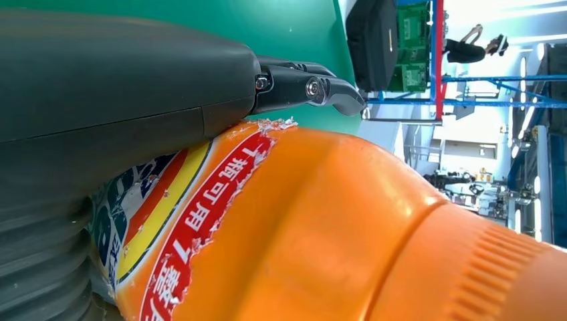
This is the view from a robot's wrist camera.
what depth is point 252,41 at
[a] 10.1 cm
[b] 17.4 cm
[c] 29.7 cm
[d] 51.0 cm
[d]
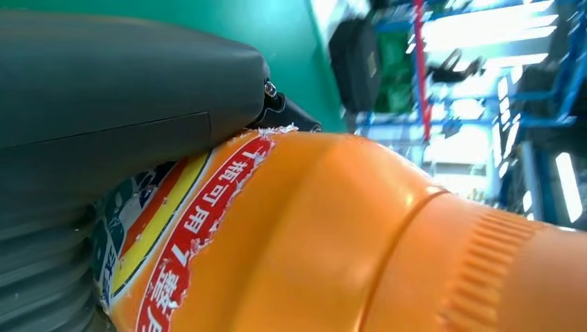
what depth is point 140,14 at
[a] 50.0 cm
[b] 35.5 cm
[b]
